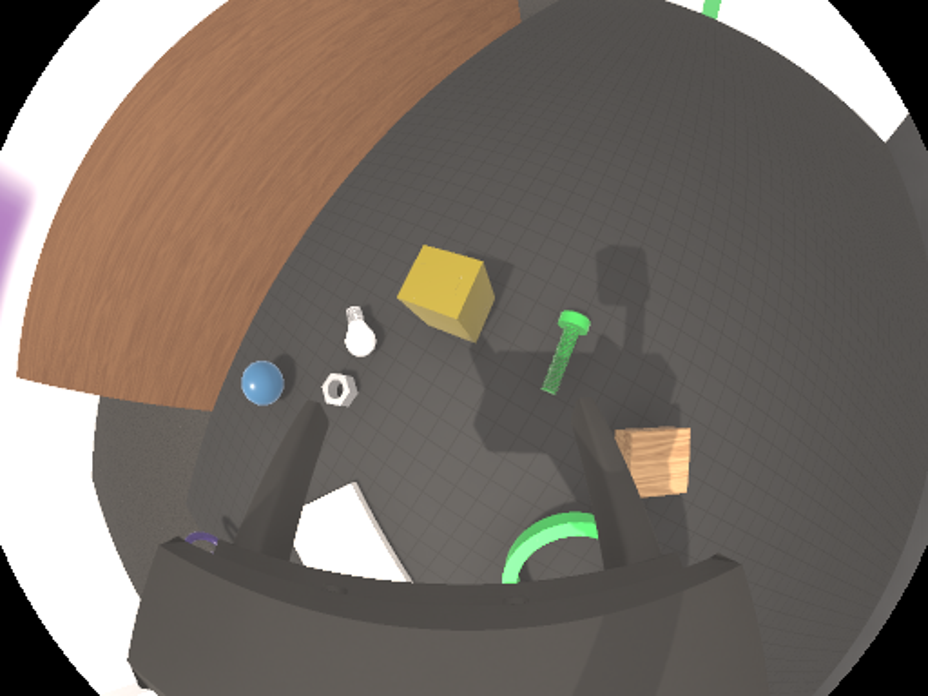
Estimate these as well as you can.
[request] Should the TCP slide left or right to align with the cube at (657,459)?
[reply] right
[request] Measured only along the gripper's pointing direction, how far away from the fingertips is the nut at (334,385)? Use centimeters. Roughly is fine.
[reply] 11 cm
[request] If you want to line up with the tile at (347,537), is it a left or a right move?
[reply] left
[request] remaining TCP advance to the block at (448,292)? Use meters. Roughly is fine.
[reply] 0.10 m
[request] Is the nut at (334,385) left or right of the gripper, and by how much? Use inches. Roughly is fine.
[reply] left by 4 in
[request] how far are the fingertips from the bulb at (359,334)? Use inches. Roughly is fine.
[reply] 6 in
